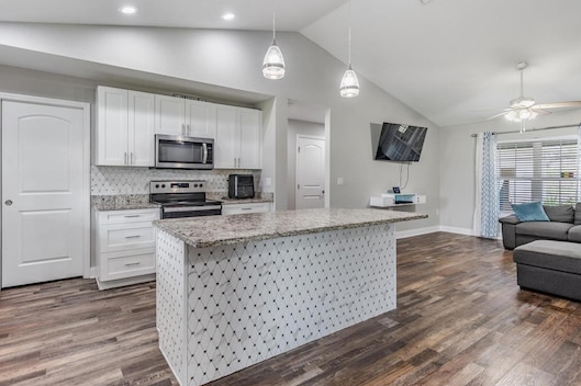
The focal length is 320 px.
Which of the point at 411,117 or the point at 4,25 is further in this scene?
the point at 411,117

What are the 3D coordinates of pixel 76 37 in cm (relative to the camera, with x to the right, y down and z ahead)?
(-210, -153, 304)

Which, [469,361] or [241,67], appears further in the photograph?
[241,67]

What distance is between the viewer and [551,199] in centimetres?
598

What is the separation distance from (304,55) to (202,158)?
7.38 feet

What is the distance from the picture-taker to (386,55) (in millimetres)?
5058

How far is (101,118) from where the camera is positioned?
351cm

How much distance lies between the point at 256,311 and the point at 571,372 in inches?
80.1

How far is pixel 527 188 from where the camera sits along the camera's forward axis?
628 cm

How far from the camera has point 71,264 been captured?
3.75m

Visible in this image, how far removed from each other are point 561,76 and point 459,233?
350 centimetres

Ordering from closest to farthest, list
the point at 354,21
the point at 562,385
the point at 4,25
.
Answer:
the point at 562,385 → the point at 4,25 → the point at 354,21

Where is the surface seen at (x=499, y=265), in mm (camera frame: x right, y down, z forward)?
(2896, 1008, 4597)

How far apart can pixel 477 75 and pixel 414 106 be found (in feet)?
5.24

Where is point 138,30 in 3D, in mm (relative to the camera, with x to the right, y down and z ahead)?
(-1648, -1774, 3387)

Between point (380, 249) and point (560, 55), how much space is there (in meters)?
3.82

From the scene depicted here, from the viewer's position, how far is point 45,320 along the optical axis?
2.70 m

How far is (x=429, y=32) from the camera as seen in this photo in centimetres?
432

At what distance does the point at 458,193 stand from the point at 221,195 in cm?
525

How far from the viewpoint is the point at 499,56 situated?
452cm

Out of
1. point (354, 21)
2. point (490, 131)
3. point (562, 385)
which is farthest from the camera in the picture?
point (490, 131)

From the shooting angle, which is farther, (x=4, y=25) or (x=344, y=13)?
(x=344, y=13)

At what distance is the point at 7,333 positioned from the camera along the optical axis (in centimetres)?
246
